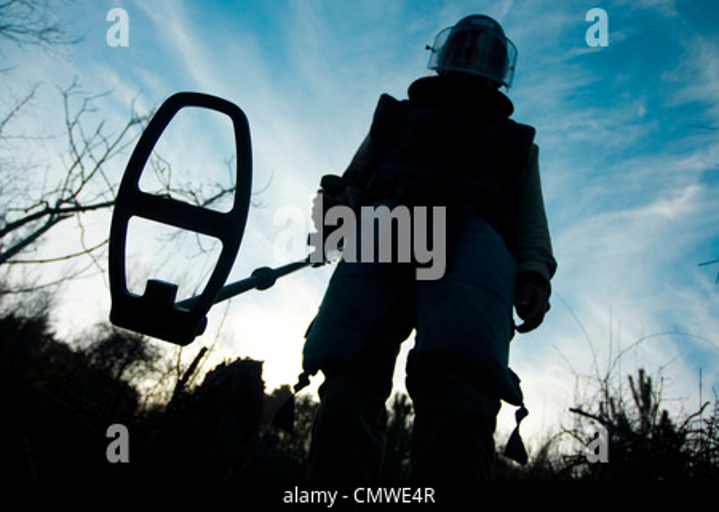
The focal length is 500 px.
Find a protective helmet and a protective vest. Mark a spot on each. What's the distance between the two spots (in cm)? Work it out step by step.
Protective helmet: pixel (475, 50), depth ≈ 161.0 cm
Protective vest: pixel (449, 159), depth ≈ 130.7 cm
Difference in the image plane ≈ 43.1 cm
Depth difference = 161.0 − 130.7 = 30.3 cm
Straight-line distance = √(difference in the image plane² + depth difference²) = √(43.1² + 30.3²) = 52.7 cm
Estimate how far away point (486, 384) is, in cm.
100.2
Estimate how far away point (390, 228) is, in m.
1.232
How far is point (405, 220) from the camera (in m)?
1.218
